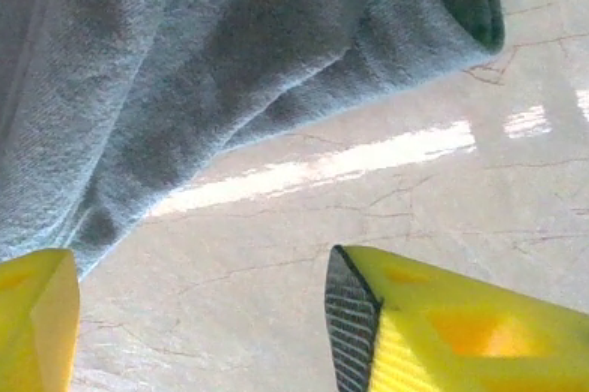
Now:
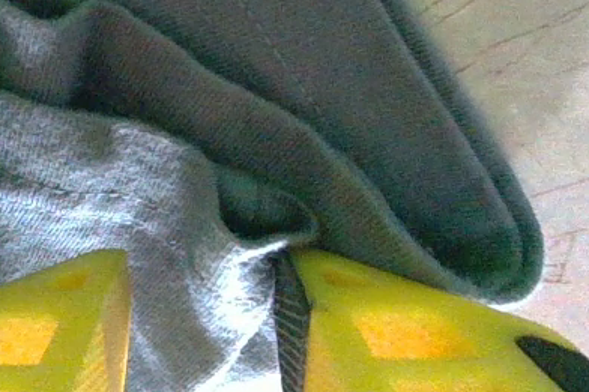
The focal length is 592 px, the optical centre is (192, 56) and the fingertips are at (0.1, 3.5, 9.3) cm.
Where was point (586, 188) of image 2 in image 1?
[534, 14]
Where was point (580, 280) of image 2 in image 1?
[510, 83]
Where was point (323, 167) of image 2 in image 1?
out of view
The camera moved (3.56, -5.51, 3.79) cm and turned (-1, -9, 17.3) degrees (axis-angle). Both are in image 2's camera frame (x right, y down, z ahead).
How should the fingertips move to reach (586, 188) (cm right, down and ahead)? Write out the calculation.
Match in image 1: (534, 14)
Lens distortion: small
Without the rotation = (534, 14) rotated by (1, 9, -17.3) degrees = (637, -128)
Parallax in y = -128 - 188 = -316 px
Pixels from centre = -128 - 56 = -184 px
Depth = (focal length * move down - pixels from centre * move ahead) / parallax = (592 * (-5.51) - (-184) * 3.79) / (-316) = (-3261.92 - (-697.36)) / (-316) = -2564.56 / (-316) = 8.1 cm
Right of the camera = (x - centre x) * depth / focal length = (586 - 192) * 8.1 / 592 = 5.4 cm
Down from the camera = (y - centre y) * depth / focal length = (188 - 56) * 8.1 / 592 = 1.8 cm
Offset = (right, down, depth) - fingertips = (5.4, 1.8, 8.1) - (0.1, 3.5, 9.3) = (5.3, -1.7, -1.2) cm
Would the fingertips close on that exact spot? no
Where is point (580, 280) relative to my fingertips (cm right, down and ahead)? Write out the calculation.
Match in image 1: (510, 83)
Lens distortion: small
Without the rotation = (510, 83) rotated by (1, 9, -17.3) degrees = (632, -46)
Parallax in y = -46 - 280 = -326 px
Pixels from centre = -46 - 56 = -102 px
Depth = (focal length * move down - pixels from centre * move ahead) / parallax = (592 * (-5.51) - (-102) * 3.79) / (-326) = (-3261.92 - (-386.58)) / (-326) = -2875.34 / (-326) = 8.8 cm
Right of the camera = (x - centre x) * depth / focal length = (580 - 192) * 8.8 / 592 = 5.8 cm
Down from the camera = (y - centre y) * depth / focal length = (280 - 56) * 8.8 / 592 = 3.3 cm
Offset = (right, down, depth) - fingertips = (5.8, 3.3, 8.8) - (0.1, 3.5, 9.3) = (5.7, -0.2, -0.5) cm
Would the fingertips close on that exact spot? no
